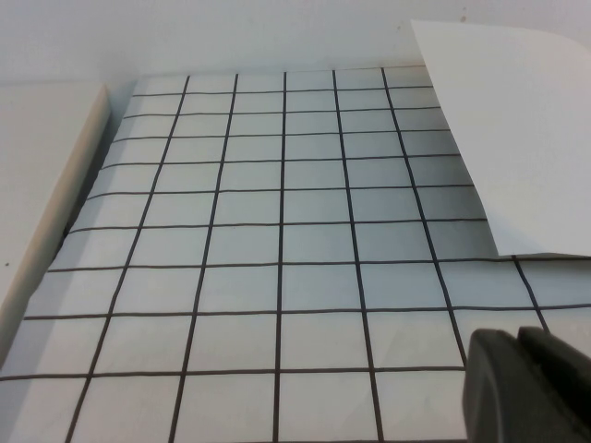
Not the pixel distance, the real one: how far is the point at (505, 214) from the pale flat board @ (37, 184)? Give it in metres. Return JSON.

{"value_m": 0.365}

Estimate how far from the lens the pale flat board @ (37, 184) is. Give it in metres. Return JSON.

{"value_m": 0.466}

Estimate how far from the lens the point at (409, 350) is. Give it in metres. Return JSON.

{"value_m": 0.314}

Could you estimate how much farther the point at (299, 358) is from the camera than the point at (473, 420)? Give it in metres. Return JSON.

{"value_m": 0.203}

